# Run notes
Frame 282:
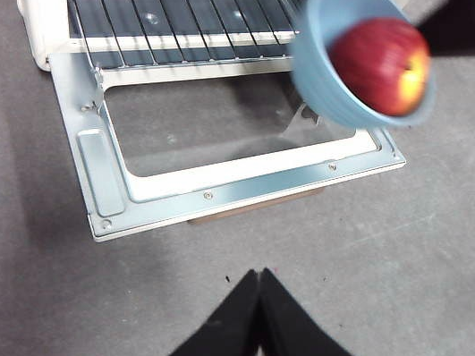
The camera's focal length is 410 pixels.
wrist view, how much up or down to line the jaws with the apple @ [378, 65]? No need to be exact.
Up: 5cm.
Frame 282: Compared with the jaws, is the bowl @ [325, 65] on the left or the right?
Right.
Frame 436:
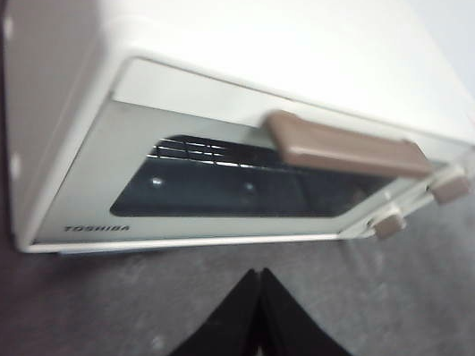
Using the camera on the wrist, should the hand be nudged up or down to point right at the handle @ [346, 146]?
Up.
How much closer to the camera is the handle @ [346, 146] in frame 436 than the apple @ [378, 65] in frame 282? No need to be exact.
6cm.
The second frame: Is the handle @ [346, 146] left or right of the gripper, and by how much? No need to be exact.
Right: 5cm.
